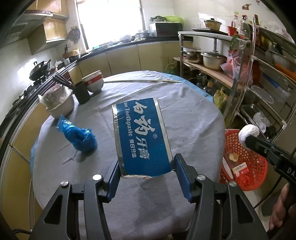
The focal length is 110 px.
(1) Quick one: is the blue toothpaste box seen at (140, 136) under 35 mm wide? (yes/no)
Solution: No.
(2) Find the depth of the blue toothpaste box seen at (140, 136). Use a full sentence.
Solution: The distance from the camera to the blue toothpaste box seen at (140, 136) is 4 in.
